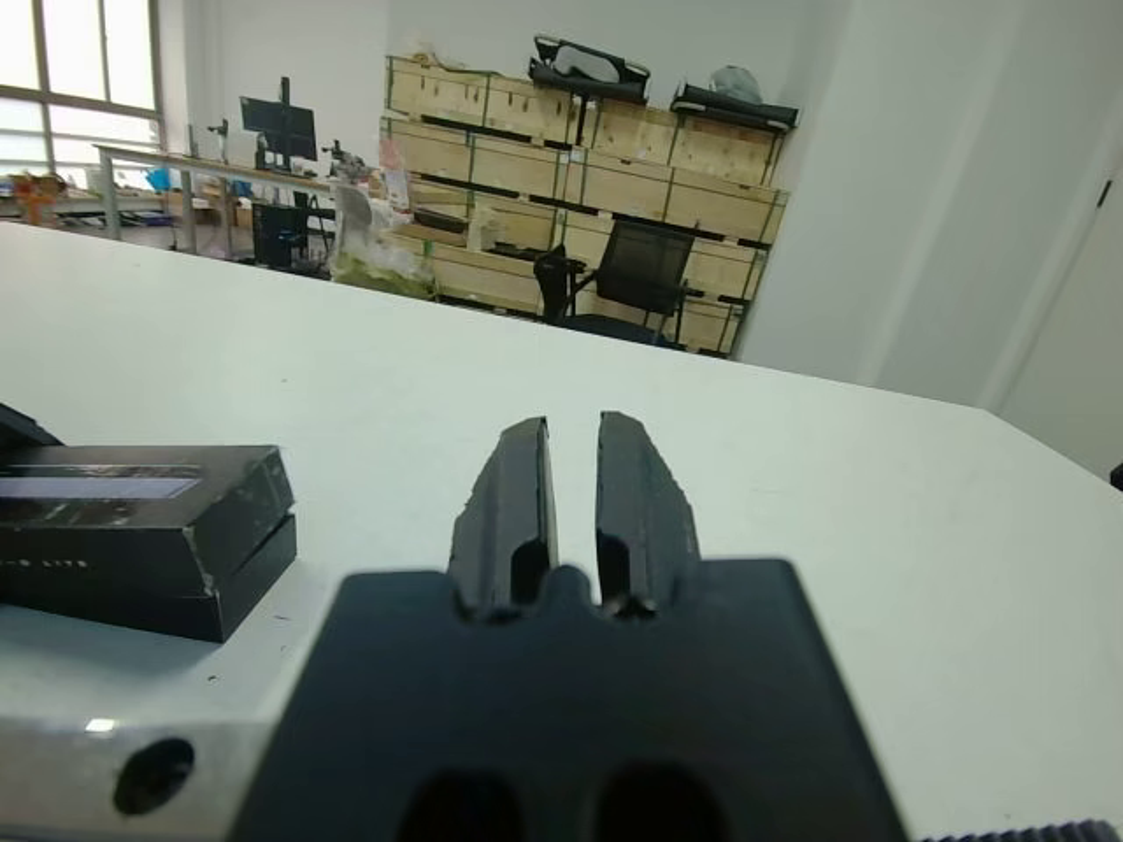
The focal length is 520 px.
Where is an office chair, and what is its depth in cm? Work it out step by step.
Location: (629, 272)
Edges: (536, 270), (683, 288)
Size in pixels = sqrt((683 - 536)^2 + (288 - 270)^2) = 148 px
True size ≈ 71.0 cm
Distance from the camera = focal length * true size / size in pixels = 520 * 71.0 / 148 = 249.5 cm
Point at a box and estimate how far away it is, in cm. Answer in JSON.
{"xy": [164, 579], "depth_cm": 15.6}
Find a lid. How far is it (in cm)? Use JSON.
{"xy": [143, 488], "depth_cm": 16.6}
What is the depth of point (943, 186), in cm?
223.5
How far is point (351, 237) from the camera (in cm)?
260.3
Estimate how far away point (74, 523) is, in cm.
15.2
